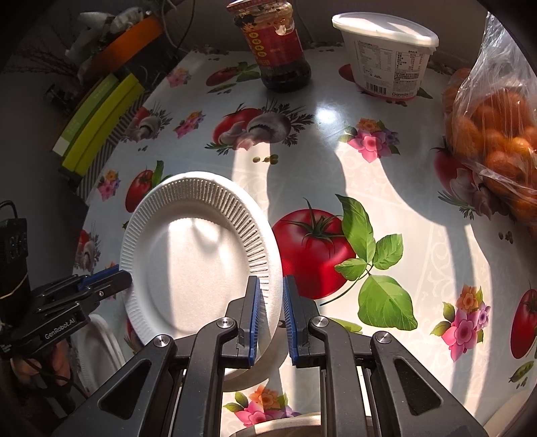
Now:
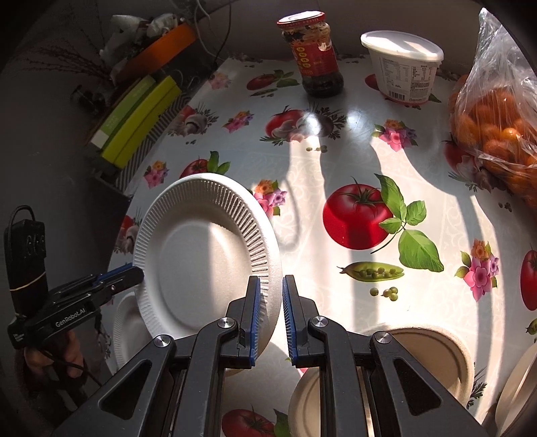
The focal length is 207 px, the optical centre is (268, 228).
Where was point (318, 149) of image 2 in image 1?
[267, 159]
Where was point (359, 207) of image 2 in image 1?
[310, 242]
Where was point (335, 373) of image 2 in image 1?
on the gripper
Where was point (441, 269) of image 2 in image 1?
[414, 326]
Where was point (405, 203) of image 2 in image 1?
[375, 238]
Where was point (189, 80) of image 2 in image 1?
[154, 76]
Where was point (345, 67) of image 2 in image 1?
[317, 56]
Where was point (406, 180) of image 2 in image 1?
[379, 203]
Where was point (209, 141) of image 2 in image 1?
[159, 147]
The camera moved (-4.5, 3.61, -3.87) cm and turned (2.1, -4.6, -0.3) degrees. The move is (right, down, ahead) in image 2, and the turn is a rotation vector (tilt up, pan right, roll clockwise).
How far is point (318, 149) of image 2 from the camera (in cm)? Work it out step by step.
Match in image 1: (267, 159)
Lens distortion: too large to triangulate
Depth by eye ≈ 23.0 cm
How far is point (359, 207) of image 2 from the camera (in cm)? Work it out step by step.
Match in image 1: (310, 242)
Lens distortion: too large to triangulate
Depth by eye ≈ 18.6 cm
